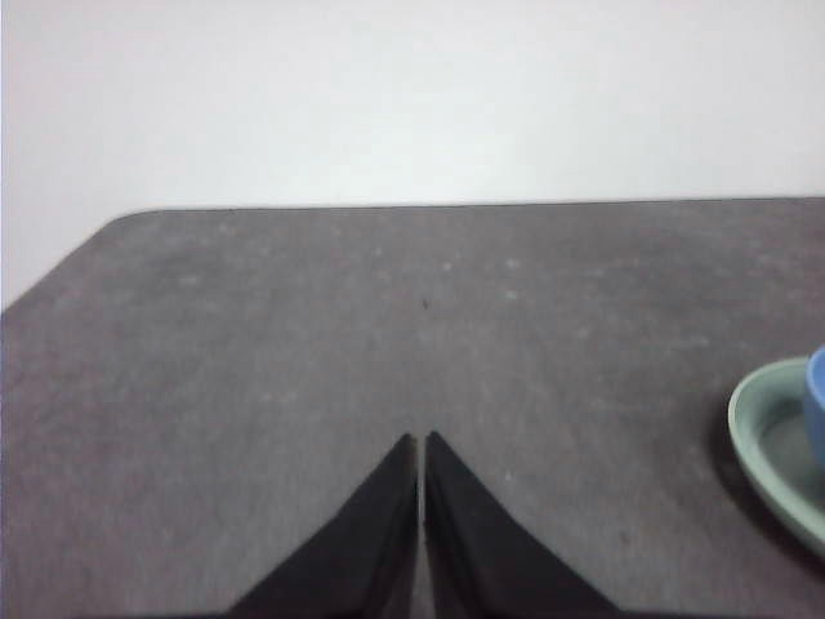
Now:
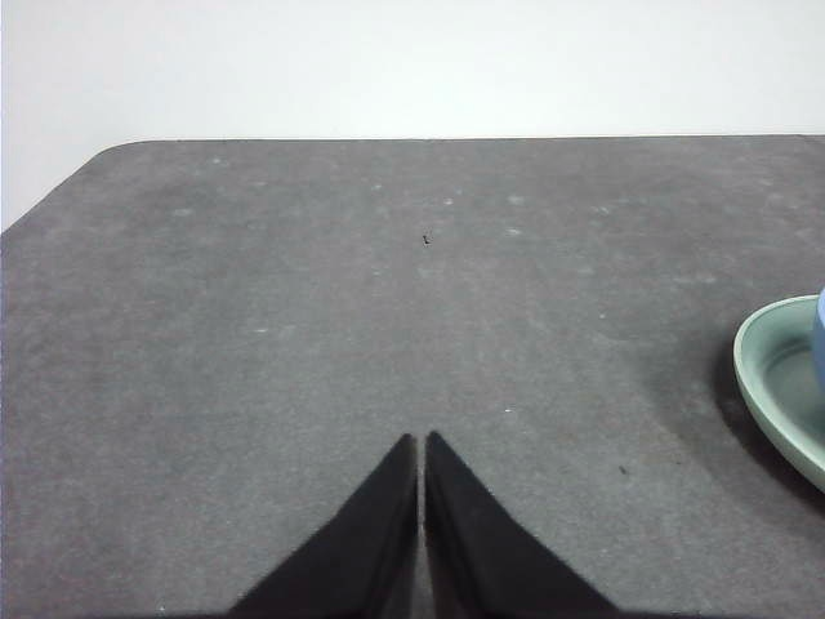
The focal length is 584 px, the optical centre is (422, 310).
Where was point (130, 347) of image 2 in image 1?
[136, 416]
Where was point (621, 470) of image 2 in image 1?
[622, 537]
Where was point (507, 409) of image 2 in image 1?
[507, 474]
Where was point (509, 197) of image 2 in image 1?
[507, 262]
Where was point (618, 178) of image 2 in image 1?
[611, 242]
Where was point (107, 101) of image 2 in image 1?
[120, 173]
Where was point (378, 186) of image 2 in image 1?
[379, 252]
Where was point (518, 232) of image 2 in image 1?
[516, 296]
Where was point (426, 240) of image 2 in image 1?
[425, 304]
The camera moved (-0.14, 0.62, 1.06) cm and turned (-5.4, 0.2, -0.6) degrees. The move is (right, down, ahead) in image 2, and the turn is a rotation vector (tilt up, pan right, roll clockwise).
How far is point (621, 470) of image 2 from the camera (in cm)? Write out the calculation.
In image 1: (622, 537)
Lens distortion: small
Without the rotation = (622, 537) rotated by (5.4, -0.2, 0.6) degrees = (611, 477)
Disparity in x = 611 − 621 = -10 px
Pixels from centre = 611 − 422 = 189 px
Depth = (focal length × move right − pixels from centre × move ahead) ÷ disparity = (584 × (-0.14) − 189 × 1.06) ÷ (-10) = (-81.76 − 200.34) ÷ (-10) = -282.1 ÷ (-10) = 28.2 cm
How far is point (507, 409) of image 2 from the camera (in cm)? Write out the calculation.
In image 1: (507, 474)
Lens distortion: small
Without the rotation = (507, 474) rotated by (5.4, -0.2, 0.6) degrees = (502, 417)
Disparity in y = 417 − 409 = 8 px, too small to triangulate
Depth ≈ 30.8 cm
